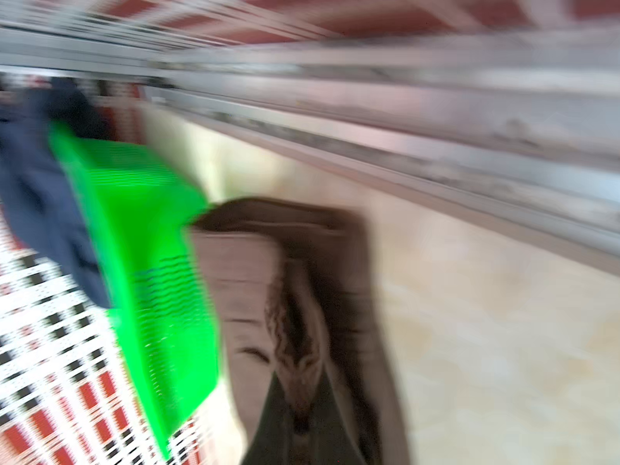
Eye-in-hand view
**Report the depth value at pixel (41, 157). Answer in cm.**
approximately 21.6 cm

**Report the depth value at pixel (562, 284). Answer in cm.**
approximately 9.0 cm

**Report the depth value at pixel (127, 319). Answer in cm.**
approximately 20.0 cm

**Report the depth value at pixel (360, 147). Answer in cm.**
approximately 14.7 cm

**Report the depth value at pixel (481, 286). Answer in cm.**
approximately 10.6 cm

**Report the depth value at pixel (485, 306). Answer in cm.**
approximately 10.7 cm

